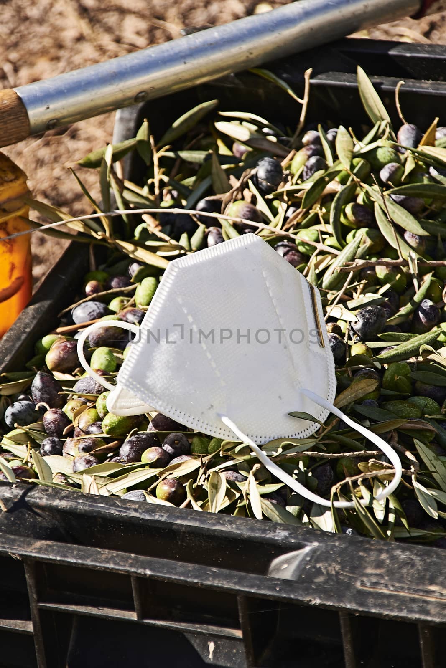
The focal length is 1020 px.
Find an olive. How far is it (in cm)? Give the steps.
Location: (81, 446)
Edge pixels: (62, 449), (104, 441)
Apparent size = √((104 - 62)² + (449 - 441)²) = 43 px
Physical size ≈ 2.5 cm
Depth = focal length × physical size / apparent size = 1020 × 2.5 / 43 = 59.3 cm
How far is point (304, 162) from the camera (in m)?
0.731
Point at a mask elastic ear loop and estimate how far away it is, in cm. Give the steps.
Location: (297, 484)
Edge pixels: (222, 421), (401, 471)
Apparent size = √((401 - 222)² + (471 - 421)²) = 186 px
Physical size ≈ 9.8 cm
Depth = focal length × physical size / apparent size = 1020 × 9.8 / 186 = 53.7 cm
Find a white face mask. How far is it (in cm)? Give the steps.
Location: (233, 351)
Edge pixels: (150, 306), (398, 458)
Apparent size = √((398 - 150)² + (458 - 306)²) = 291 px
Physical size ≈ 15.8 cm
Depth = focal length × physical size / apparent size = 1020 × 15.8 / 291 = 55.4 cm
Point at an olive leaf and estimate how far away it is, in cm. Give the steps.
Location: (251, 137)
Edge pixels: (215, 123), (288, 153)
Apparent size = √((288 - 215)² + (153 - 123)²) = 79 px
Physical size ≈ 6.0 cm
Depth = focal length × physical size / apparent size = 1020 × 6.0 / 79 = 77.5 cm
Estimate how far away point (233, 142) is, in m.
0.806
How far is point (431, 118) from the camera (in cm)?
76.3
